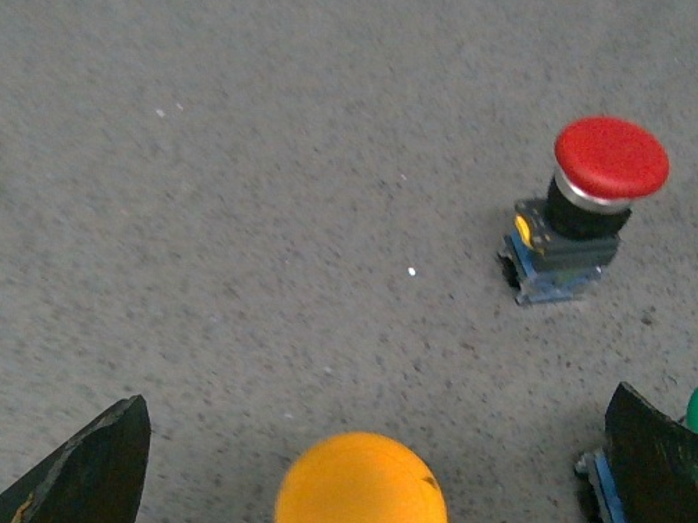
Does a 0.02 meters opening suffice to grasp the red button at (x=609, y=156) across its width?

No.

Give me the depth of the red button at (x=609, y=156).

That's 7.6 inches.

